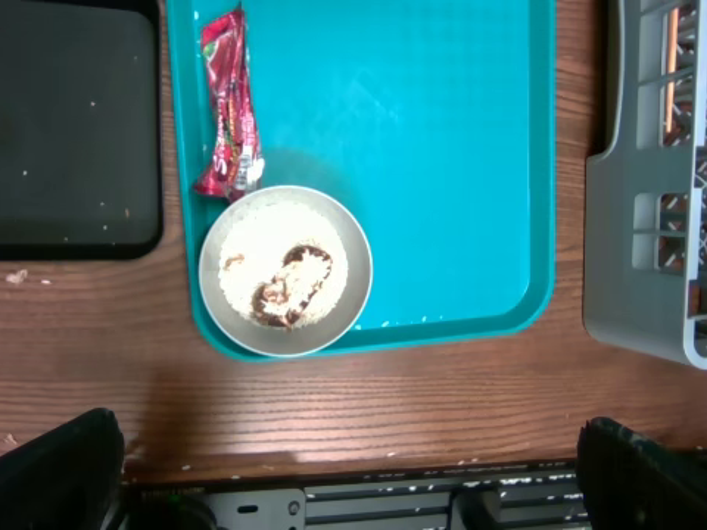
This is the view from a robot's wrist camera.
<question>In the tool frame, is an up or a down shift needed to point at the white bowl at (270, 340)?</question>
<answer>Down</answer>
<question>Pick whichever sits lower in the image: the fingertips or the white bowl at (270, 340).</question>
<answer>The fingertips</answer>
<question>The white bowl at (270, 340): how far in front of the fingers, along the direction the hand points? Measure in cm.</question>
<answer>~21.7 cm</answer>
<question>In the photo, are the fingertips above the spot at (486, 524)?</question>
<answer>Yes</answer>
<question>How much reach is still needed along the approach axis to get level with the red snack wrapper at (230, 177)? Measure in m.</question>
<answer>~0.251 m</answer>
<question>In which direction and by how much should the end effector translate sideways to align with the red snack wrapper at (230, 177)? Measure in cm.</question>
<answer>8.3 cm to the left</answer>
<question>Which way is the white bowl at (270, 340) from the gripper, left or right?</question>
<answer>Left</answer>
